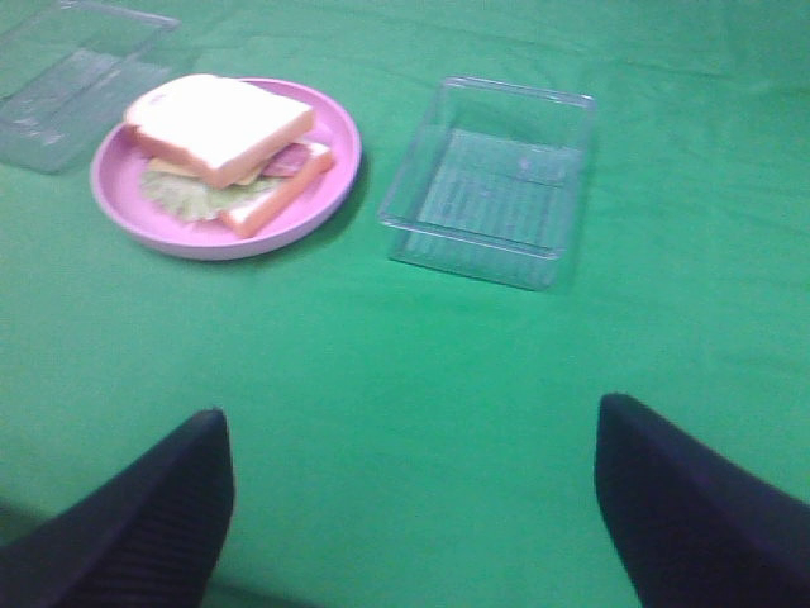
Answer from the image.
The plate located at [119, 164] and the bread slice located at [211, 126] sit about 3.4 in from each other.
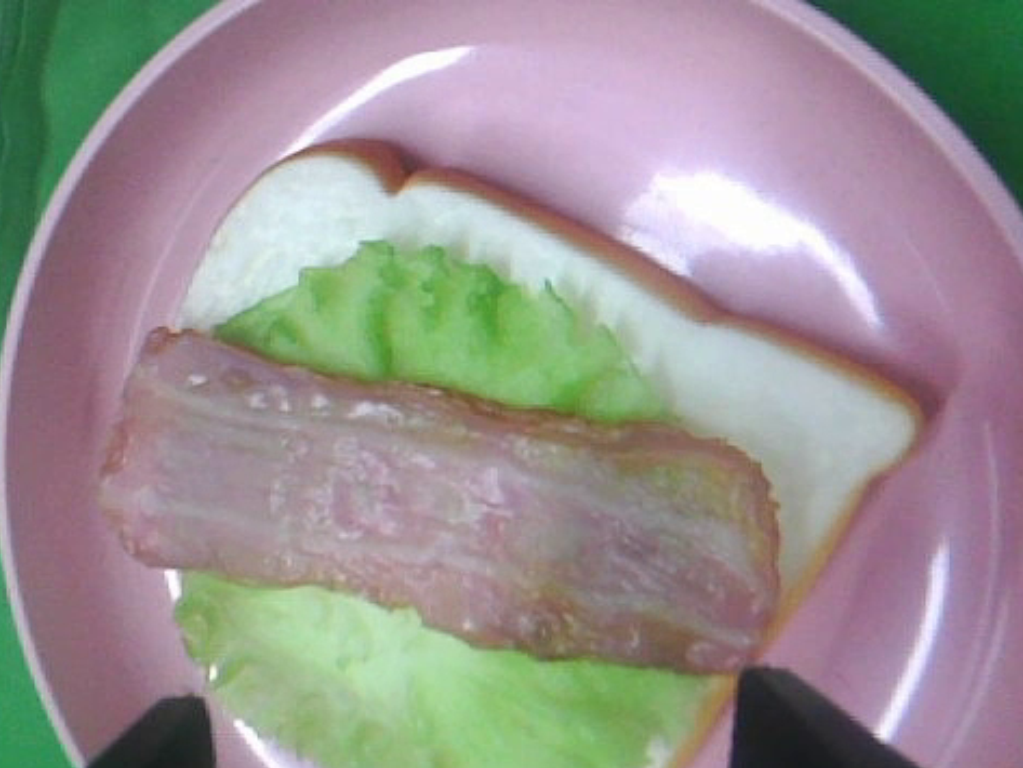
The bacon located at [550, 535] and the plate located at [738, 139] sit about 2.9 in from each other.
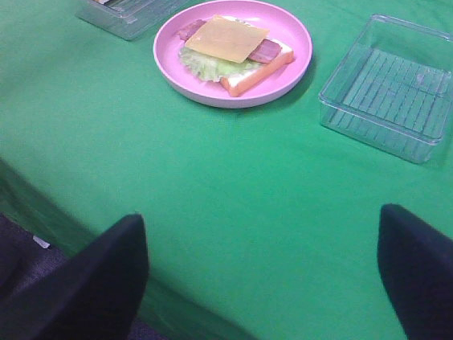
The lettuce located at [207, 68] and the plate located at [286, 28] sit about 5.6 in from each other.
